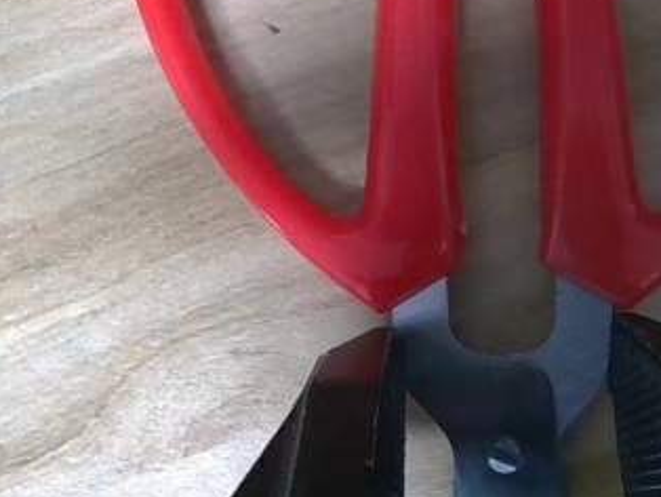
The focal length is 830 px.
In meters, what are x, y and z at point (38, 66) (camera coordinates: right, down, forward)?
(-0.037, -0.023, 0.112)

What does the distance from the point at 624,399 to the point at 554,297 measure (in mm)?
15

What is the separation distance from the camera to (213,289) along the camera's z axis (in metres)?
0.107

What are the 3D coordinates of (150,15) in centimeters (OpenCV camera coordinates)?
(-2.2, -2.9, 10.8)

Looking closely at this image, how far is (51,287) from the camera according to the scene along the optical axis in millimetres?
110

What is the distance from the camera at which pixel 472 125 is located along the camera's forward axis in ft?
0.340

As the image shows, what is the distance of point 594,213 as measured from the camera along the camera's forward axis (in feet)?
0.313

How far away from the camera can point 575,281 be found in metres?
0.096

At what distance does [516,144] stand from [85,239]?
0.056 meters

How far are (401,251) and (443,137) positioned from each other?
0.048 feet

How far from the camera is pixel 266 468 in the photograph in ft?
0.286

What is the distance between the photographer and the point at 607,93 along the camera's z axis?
0.096 metres

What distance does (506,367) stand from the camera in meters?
0.098

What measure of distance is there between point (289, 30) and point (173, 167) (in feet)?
0.075

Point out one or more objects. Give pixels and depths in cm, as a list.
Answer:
- red-handled scissors (582, 83): 9.6 cm
